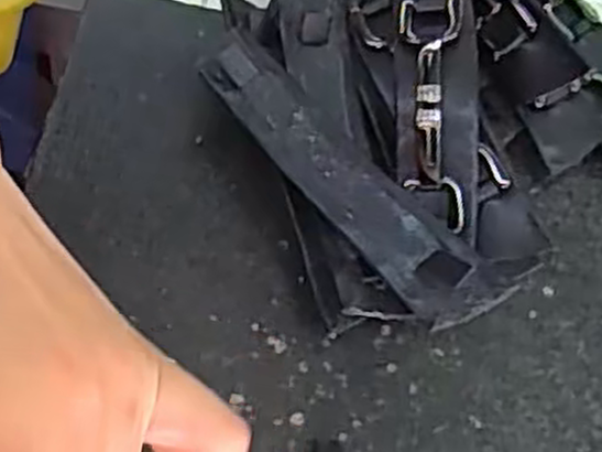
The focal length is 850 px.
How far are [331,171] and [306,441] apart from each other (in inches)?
3.18

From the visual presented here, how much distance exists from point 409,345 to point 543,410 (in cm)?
4.3

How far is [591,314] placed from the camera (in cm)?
29.3

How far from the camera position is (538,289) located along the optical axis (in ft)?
0.96

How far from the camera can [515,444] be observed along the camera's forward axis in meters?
0.27

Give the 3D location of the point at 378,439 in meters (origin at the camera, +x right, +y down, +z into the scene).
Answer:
(0.021, 0.063, 0.264)

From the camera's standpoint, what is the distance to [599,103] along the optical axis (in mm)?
315

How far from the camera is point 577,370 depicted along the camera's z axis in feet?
0.94

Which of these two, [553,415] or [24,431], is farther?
[553,415]

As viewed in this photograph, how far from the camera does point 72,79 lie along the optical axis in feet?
0.94

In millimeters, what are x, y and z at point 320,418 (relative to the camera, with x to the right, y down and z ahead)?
(5, 58, 263)

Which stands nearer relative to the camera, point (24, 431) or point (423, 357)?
point (24, 431)

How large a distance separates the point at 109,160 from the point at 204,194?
3.4 cm

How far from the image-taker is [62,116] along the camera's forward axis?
27.9 centimetres

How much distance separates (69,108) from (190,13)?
5.8 cm

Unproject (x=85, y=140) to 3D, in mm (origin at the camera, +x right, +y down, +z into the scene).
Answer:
(-72, -29, 277)

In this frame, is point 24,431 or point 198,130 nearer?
point 24,431

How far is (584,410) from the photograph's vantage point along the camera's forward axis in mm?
281

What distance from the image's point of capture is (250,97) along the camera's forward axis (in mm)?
269

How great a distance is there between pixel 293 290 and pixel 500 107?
0.10 meters

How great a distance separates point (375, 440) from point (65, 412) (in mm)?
141
